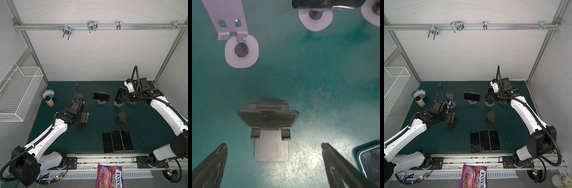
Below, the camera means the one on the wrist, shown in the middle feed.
Q: By how much, and which way, is the stand at <269, 120> off to the side of the gripper? In m, please. Return JSON. Count right as positive.
A: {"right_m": -0.005}
Q: Would the stand at <269, 120> remain out ahead of the end effector after it moves 0.06 metres forward? Return JSON.
A: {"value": false}
